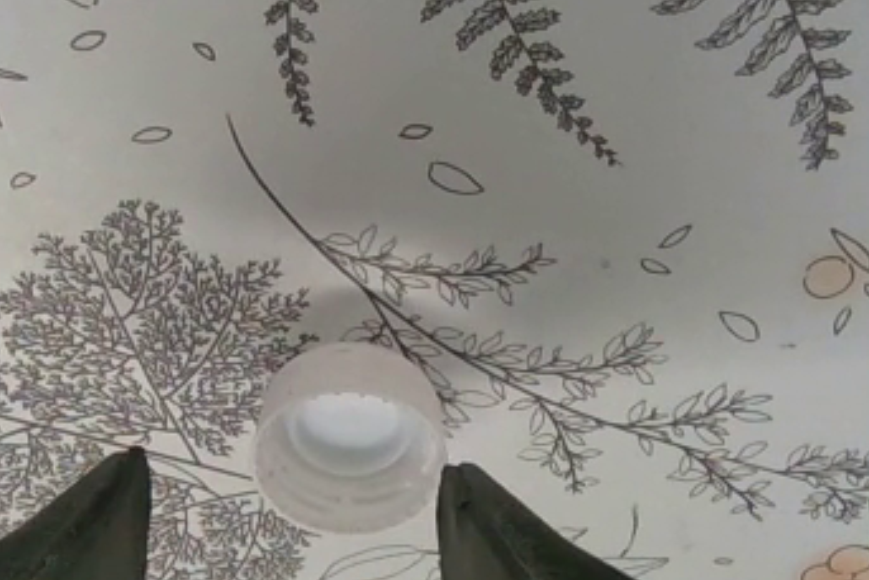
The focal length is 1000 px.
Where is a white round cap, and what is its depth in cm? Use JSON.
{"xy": [345, 441], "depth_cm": 16.0}
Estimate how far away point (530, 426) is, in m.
0.168
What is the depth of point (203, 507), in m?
0.183
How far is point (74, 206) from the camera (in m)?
0.150
